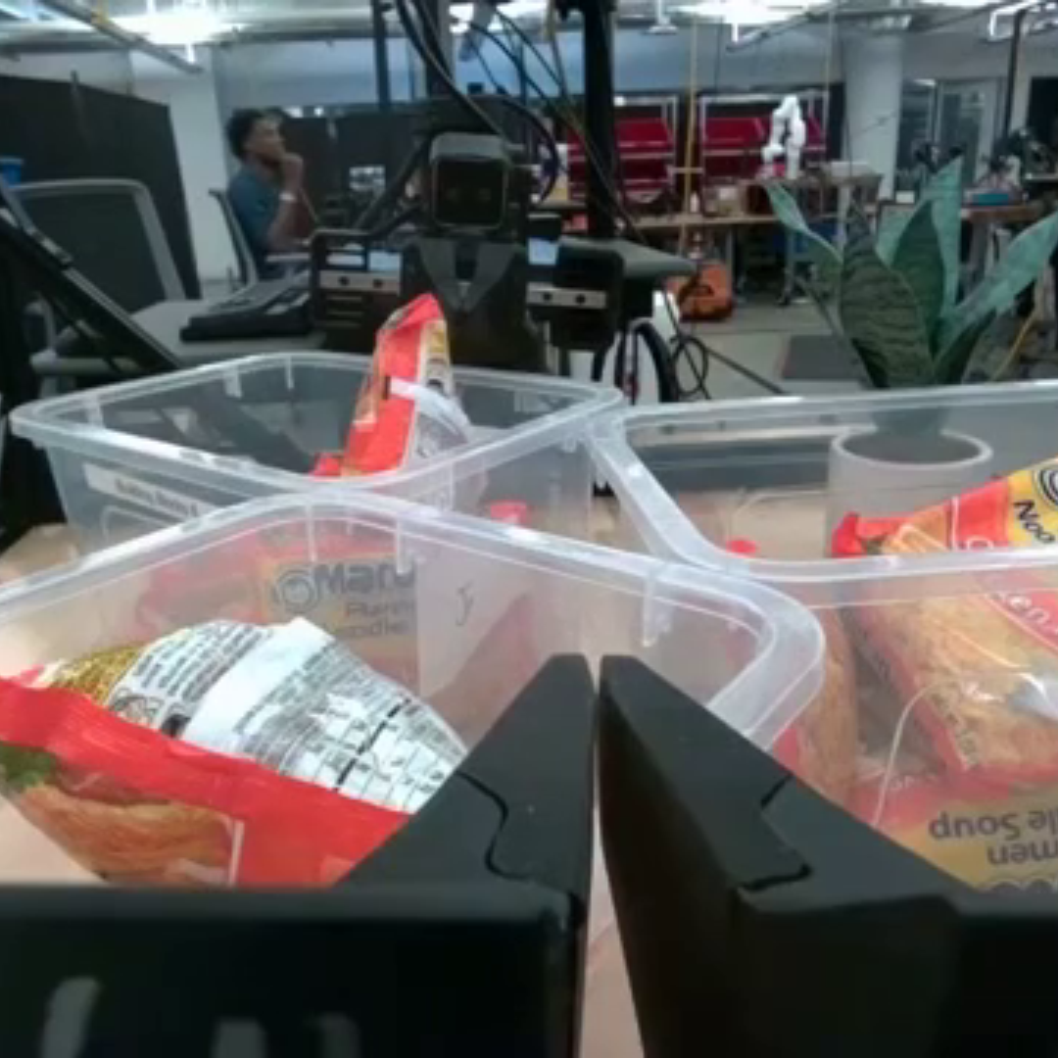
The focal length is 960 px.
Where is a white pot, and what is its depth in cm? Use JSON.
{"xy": [897, 471], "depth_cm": 43.2}
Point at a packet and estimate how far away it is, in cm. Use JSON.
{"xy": [1056, 674], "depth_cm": 26.8}
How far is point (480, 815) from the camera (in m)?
0.069
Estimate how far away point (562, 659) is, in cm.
10.4
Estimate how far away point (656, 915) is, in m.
0.077
